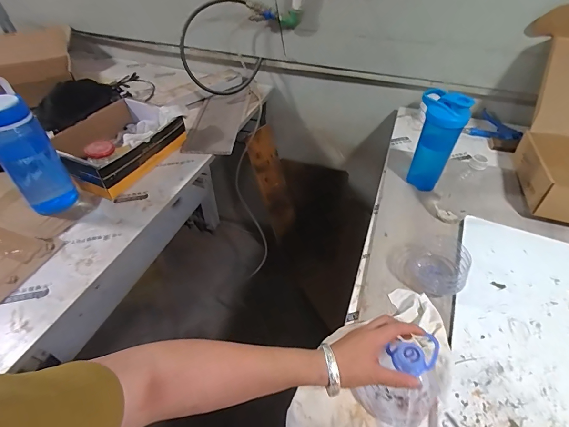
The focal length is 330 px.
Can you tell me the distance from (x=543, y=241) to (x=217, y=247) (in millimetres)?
1482

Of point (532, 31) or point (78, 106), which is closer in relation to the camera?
point (532, 31)

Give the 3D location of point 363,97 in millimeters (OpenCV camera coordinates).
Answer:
(292, -430, 1204)

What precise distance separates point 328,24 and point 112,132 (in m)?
0.755

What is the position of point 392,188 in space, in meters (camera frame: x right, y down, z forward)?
(0.273, -0.063, 0.821)

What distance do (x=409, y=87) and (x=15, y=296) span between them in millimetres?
1222

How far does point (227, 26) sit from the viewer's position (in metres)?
1.134

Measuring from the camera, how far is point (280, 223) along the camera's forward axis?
1637 mm

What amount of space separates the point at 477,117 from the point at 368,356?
95.8 cm

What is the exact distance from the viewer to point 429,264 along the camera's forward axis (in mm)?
646

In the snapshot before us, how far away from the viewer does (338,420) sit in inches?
17.85

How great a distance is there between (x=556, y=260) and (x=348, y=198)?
0.917m

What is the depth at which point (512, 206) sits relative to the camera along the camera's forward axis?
2.531ft

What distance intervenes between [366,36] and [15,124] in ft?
3.217

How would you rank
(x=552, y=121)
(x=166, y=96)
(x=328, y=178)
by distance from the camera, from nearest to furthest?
1. (x=552, y=121)
2. (x=166, y=96)
3. (x=328, y=178)

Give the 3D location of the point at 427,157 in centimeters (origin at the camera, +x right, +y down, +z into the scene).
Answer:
(33.9, -13.2, 77.3)

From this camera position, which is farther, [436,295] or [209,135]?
[209,135]

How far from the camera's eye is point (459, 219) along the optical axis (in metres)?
0.725

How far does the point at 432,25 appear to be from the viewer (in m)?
0.976

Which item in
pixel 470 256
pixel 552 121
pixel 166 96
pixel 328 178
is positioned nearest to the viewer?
pixel 470 256

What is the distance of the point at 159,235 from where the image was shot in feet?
4.238

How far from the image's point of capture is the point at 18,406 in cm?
21.5
